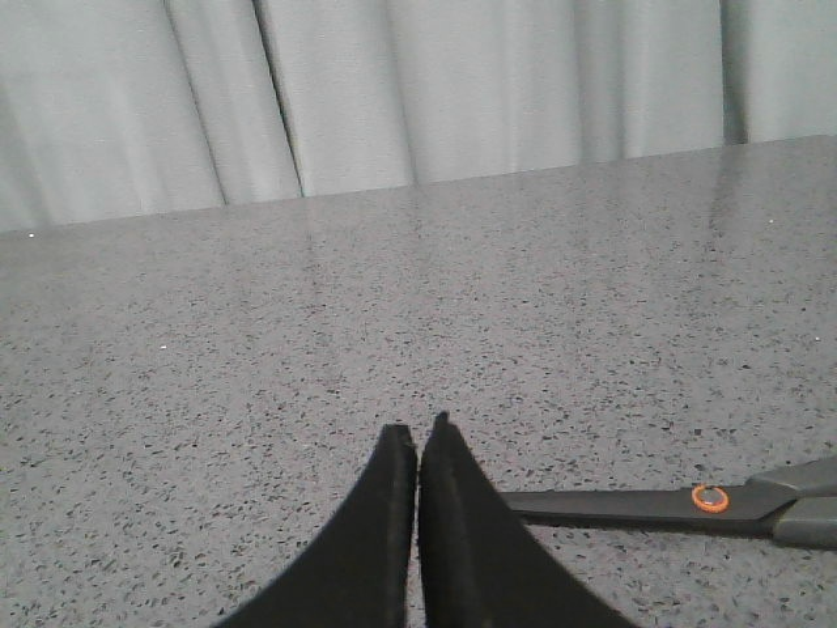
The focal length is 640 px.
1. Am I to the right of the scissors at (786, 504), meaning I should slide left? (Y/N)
N
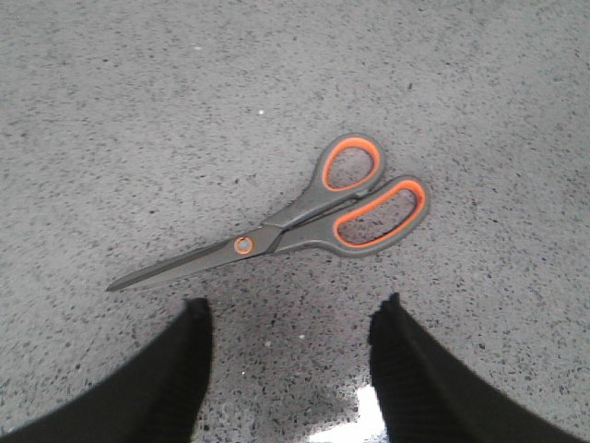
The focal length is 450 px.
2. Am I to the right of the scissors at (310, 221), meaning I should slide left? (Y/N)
N
